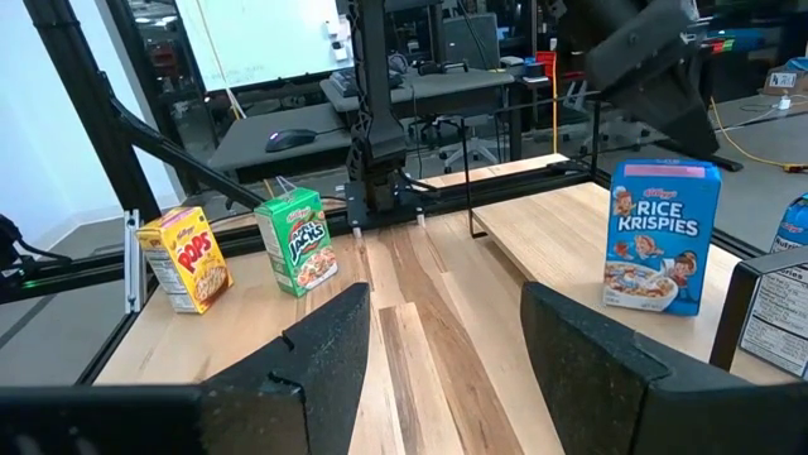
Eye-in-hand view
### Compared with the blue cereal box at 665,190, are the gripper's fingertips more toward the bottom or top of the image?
bottom

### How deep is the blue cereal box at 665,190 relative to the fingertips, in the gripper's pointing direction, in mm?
~212 mm

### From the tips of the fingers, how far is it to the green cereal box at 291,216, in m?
~0.407 m

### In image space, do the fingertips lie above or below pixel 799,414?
above

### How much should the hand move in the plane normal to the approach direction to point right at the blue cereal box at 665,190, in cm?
18.6 cm to the right and 3.0 cm down

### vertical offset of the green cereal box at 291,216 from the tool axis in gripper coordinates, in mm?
104 mm down

